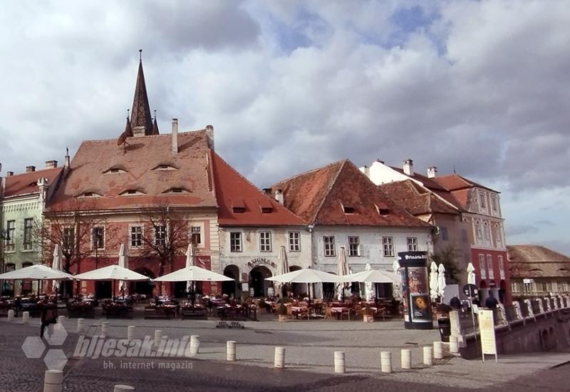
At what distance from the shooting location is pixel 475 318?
20.9m

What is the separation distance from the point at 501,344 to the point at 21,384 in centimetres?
1992

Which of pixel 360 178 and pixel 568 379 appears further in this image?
pixel 360 178

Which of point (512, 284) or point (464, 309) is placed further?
point (512, 284)

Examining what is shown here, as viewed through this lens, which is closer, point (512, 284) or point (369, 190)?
point (369, 190)

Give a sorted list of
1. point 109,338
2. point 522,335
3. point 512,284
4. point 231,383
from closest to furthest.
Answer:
point 231,383
point 109,338
point 522,335
point 512,284

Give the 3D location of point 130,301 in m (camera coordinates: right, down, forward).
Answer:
(-7.81, 5.32, 29.23)

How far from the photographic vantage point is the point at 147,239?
3759 cm

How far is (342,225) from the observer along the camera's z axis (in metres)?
41.3

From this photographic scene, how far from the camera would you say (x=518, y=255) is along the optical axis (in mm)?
75375

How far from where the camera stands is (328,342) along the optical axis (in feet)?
62.5

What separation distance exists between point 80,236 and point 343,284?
1712 cm

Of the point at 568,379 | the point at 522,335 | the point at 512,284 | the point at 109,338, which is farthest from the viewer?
the point at 512,284

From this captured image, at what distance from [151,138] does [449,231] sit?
25.7 metres

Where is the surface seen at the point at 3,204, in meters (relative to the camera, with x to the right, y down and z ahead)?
(-21.26, 0.67, 43.53)

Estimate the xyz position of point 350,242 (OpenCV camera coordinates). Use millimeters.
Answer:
(4772, 3379, 41781)

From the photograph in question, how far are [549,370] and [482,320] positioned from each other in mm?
2422

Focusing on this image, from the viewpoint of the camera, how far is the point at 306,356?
51.4 feet

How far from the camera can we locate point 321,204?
139 feet

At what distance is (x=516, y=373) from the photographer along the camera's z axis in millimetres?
15203

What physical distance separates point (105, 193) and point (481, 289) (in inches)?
1292

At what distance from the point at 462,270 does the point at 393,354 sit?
32.7m

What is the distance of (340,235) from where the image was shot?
41531 mm
